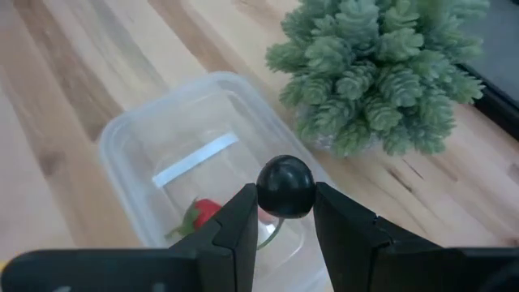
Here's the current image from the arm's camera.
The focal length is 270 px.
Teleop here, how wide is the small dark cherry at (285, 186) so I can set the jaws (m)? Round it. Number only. 0.02
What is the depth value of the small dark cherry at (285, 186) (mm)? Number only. 101
